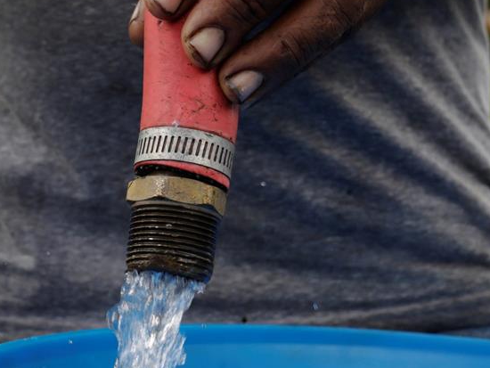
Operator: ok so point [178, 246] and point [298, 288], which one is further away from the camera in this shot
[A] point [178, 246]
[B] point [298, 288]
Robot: B
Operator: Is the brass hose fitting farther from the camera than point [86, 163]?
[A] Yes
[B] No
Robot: B
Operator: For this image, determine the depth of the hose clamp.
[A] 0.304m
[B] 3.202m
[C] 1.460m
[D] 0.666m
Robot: D
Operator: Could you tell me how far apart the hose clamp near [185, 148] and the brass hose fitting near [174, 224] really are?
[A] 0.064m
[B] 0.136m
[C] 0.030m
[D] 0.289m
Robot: C
